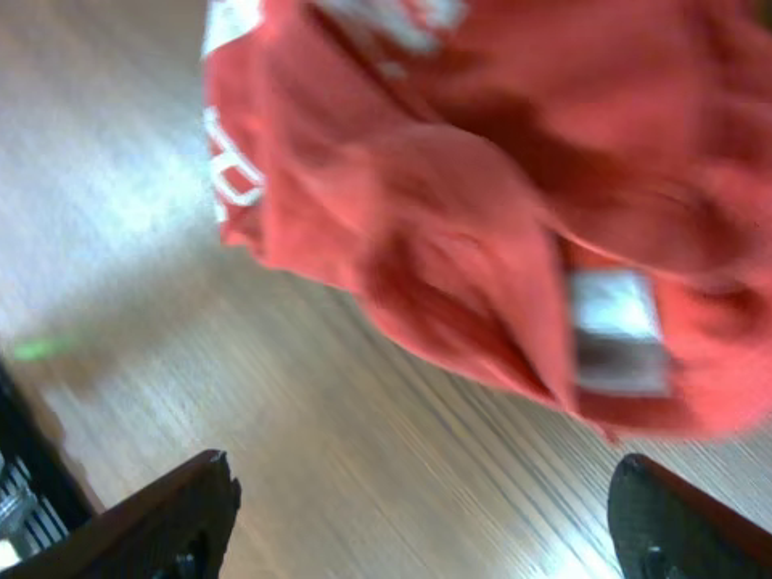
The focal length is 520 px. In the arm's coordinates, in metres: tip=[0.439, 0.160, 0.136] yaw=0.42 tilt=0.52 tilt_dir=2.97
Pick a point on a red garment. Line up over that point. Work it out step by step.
Red garment: pixel (595, 135)
Where the gripper would land: (529, 367)
Error right in the image ≈ 0.019 m
Error up in the image ≈ 0.067 m
Image right, in the arm's axes = (cos(yaw), sin(yaw)) = (cos(0.42), sin(0.42)) = (0.913, 0.408)
Image up, in the arm's axes = (-sin(yaw), cos(yaw)) = (-0.408, 0.913)
Move = error right * image right + error up * image up = 0.019 * (0.913, 0.408) + 0.067 * (-0.408, 0.913) = (-0.010, 0.069) m
New position = tip + move = (0.439, 0.160) + (-0.010, 0.069) = (0.429, 0.229) m
Distance to move = sqrt((-0.010)^2 + 0.069^2) = 0.070 m
Lined up to begin with (within 0.02 m)? 0.070 >= 0.02, so no
